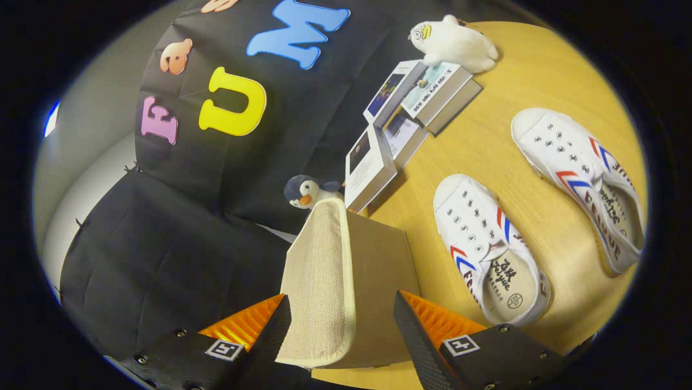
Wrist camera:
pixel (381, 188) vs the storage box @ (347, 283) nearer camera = The storage box @ (347, 283)
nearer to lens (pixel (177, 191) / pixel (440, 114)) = Pixel (440, 114)
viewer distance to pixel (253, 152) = 0.900m
